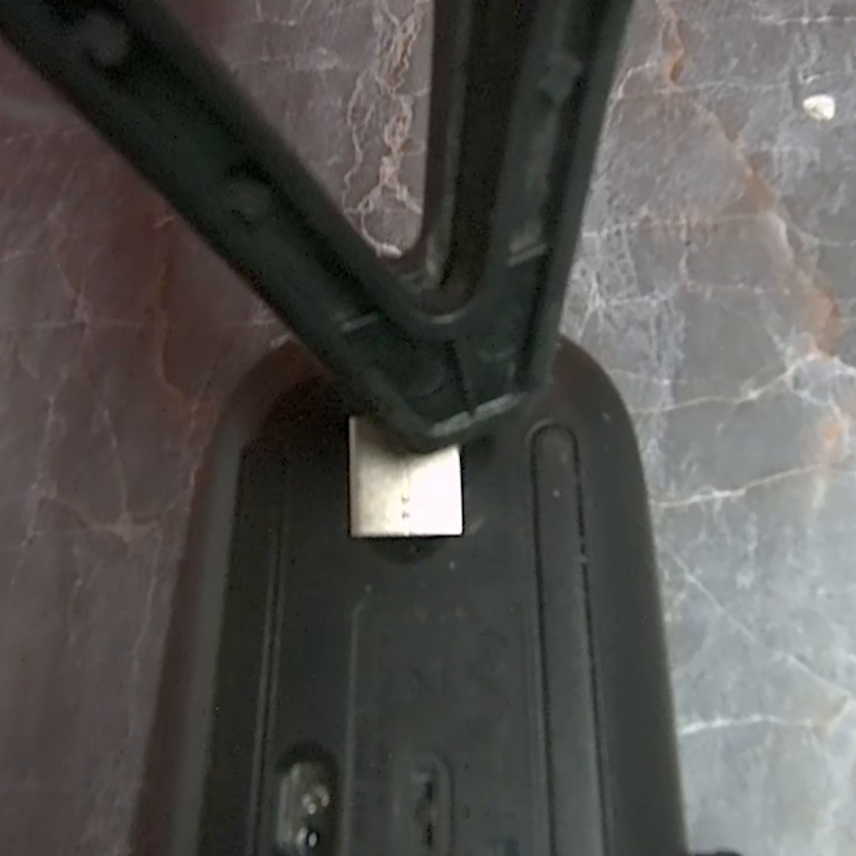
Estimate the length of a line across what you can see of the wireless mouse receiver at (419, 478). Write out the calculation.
Physical size ≈ 1.2 cm
Edges: (348, 478), (461, 478)
Size in pixels = 461 − 348 = 113 px
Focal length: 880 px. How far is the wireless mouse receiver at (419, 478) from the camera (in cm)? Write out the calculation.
Depth = focal length × physical size / size in pixels = 880 × 1.2 / 113 = 9.3 cm
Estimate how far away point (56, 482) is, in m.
0.13
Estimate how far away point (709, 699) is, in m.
0.11
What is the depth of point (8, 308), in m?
0.14
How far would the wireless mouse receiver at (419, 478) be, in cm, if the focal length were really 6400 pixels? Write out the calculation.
Depth = focal length × physical size / size in pixels = 6400 × 1.2 / 113 = 68.0 cm
